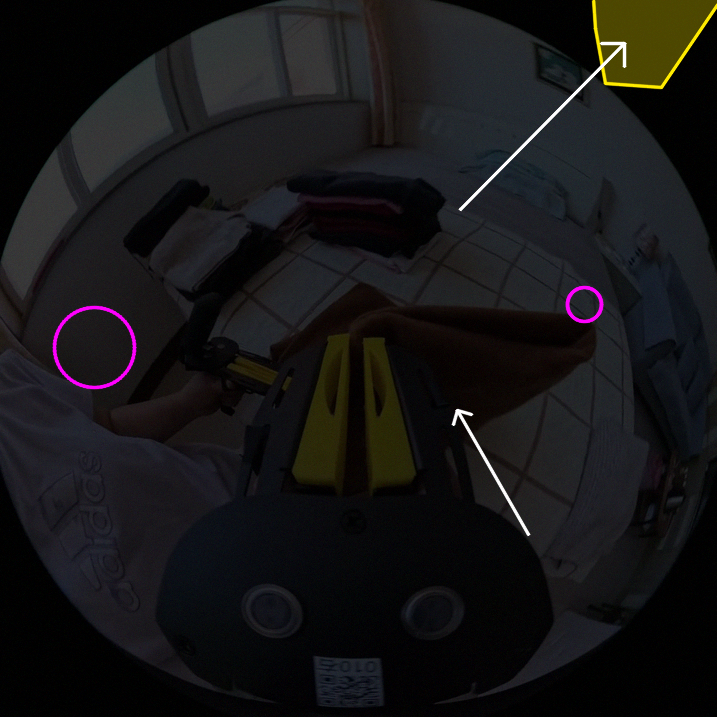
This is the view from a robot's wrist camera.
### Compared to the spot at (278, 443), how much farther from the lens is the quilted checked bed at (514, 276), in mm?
373 mm

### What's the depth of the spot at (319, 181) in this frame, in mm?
339 mm

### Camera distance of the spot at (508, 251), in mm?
488 mm

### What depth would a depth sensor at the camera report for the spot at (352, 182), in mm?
318 mm

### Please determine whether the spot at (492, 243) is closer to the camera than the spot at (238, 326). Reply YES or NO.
NO

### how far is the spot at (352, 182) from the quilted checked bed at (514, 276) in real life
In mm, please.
467 mm

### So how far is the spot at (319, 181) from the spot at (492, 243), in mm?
526 mm

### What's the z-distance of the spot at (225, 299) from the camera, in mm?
446 mm

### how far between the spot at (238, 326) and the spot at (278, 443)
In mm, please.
445 mm

